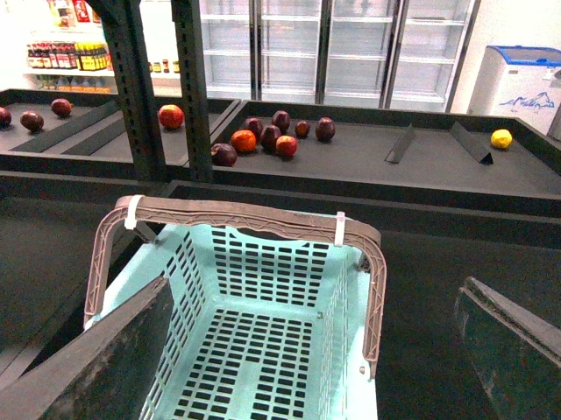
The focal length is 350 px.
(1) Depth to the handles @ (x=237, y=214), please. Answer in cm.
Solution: The handles @ (x=237, y=214) sits about 34 cm away.
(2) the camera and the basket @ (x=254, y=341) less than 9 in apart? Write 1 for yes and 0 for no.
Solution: 0
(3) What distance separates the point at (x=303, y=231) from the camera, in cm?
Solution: 32 cm, roughly.
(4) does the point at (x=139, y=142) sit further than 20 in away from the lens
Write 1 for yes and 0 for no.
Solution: 1
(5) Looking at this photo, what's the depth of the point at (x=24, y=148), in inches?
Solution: 46 in.
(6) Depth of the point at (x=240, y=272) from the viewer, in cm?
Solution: Approximately 60 cm.
